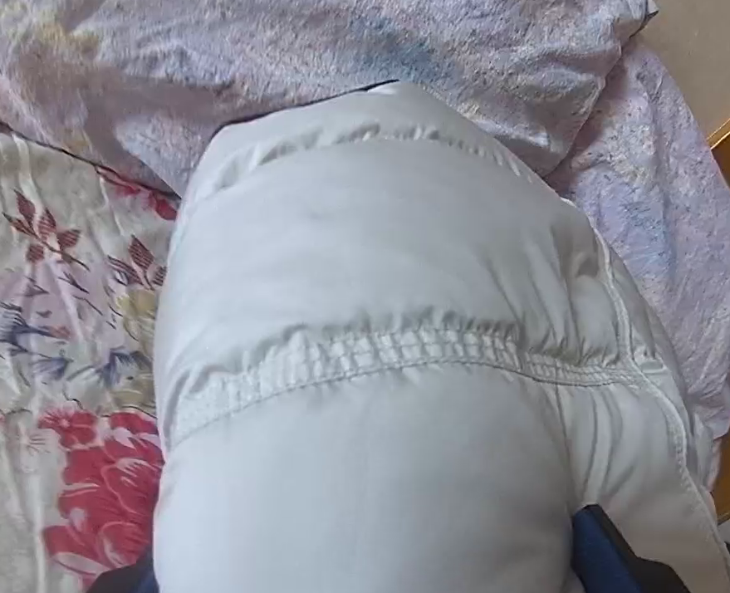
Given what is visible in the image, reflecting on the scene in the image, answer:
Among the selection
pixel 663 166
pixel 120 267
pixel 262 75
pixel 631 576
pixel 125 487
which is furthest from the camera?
pixel 663 166

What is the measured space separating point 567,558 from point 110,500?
13.9 centimetres

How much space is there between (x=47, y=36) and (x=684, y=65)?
21.95 inches

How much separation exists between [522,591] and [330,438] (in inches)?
1.88

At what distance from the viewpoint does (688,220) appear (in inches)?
16.05

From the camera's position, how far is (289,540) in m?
0.08

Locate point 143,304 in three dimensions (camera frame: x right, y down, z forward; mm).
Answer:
(-99, 1, 213)

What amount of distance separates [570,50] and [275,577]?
0.36 meters

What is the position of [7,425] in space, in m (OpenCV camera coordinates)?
(-0.119, 0.037, 0.135)

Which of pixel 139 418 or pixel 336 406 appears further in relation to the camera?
pixel 139 418

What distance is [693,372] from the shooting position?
1.445 ft

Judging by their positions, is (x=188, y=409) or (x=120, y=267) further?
(x=120, y=267)

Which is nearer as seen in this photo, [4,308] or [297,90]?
[4,308]

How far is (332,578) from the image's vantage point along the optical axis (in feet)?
0.25

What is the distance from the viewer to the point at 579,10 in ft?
1.04

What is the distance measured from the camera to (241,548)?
81 millimetres

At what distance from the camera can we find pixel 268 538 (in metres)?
0.08

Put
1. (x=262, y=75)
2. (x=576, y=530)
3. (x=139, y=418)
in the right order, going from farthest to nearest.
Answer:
(x=262, y=75)
(x=139, y=418)
(x=576, y=530)

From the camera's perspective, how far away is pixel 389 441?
0.292 ft

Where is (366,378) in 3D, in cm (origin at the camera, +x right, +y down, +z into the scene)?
(0.0, 1.5, 9.6)

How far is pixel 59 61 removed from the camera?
206mm

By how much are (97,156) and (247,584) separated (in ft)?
0.81

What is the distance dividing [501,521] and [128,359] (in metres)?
0.16
